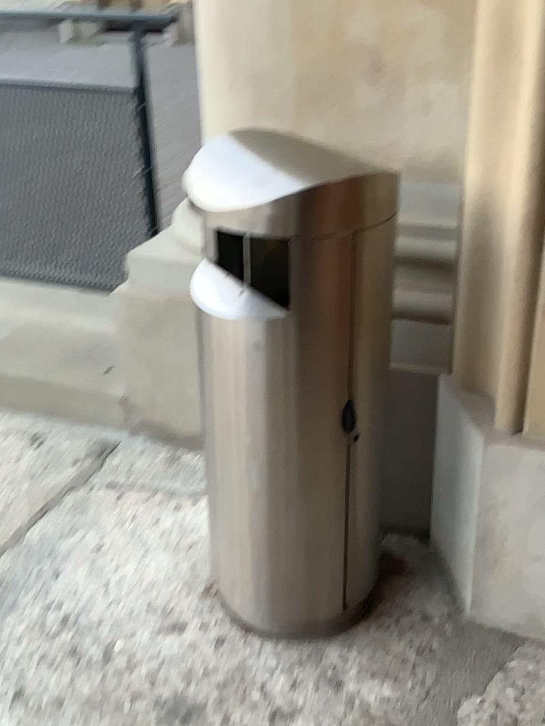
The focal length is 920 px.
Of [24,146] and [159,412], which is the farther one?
[24,146]

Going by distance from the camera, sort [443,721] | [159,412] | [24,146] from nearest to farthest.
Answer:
[443,721], [159,412], [24,146]

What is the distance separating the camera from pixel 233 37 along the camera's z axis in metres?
2.36

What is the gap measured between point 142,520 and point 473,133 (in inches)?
51.0

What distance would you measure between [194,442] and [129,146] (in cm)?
96

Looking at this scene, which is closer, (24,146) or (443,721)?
(443,721)

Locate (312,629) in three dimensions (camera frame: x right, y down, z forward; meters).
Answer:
(0.09, 0.59, 2.03)

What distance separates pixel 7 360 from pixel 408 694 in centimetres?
176

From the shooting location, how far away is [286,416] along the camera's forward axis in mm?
1765

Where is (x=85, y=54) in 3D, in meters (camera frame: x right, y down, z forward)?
(-0.58, -0.95, 2.89)

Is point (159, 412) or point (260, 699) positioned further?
point (159, 412)

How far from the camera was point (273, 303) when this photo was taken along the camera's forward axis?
5.76ft

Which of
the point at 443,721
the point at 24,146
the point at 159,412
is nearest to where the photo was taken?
the point at 443,721

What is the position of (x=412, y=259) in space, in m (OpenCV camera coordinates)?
(0.32, -0.24, 2.12)

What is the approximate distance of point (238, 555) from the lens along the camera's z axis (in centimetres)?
199

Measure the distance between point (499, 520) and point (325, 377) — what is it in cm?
53

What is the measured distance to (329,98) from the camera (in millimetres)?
2105

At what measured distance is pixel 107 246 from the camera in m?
3.13

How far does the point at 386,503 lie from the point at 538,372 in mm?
638

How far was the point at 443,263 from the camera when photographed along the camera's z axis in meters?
2.13

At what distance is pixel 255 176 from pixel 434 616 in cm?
109

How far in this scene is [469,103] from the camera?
186 centimetres

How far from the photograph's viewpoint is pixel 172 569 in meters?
2.26
